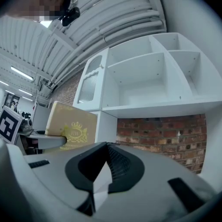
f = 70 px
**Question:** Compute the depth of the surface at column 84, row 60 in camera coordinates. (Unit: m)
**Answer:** 1.199 m.

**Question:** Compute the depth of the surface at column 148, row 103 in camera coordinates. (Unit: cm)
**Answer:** 46.3 cm.

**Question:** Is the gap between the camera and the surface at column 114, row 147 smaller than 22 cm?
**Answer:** Yes.

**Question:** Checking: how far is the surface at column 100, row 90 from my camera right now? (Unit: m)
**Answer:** 0.358 m.

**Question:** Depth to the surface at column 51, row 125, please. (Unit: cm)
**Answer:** 13.4 cm.

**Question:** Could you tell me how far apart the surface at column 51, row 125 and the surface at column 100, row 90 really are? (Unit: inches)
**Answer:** 11.4 in.

